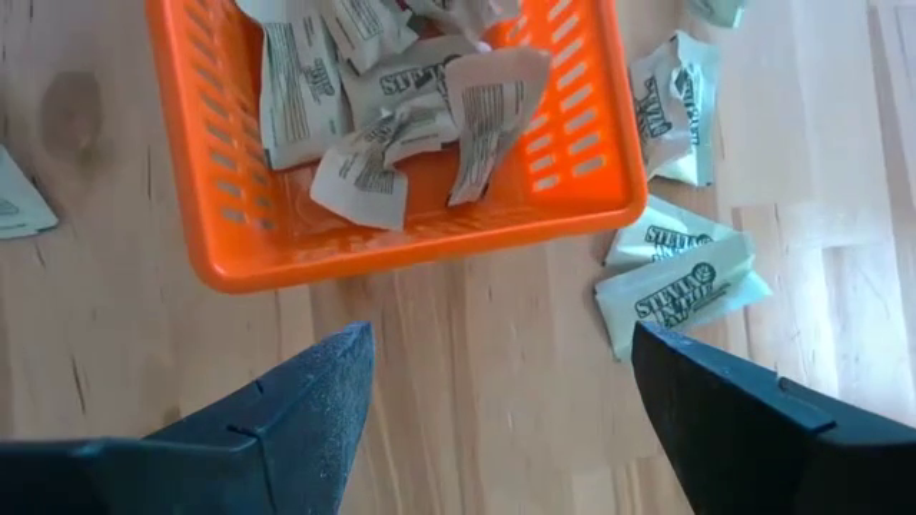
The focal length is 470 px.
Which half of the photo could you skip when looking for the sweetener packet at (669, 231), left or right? Left.
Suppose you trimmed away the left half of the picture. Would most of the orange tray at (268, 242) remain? No.
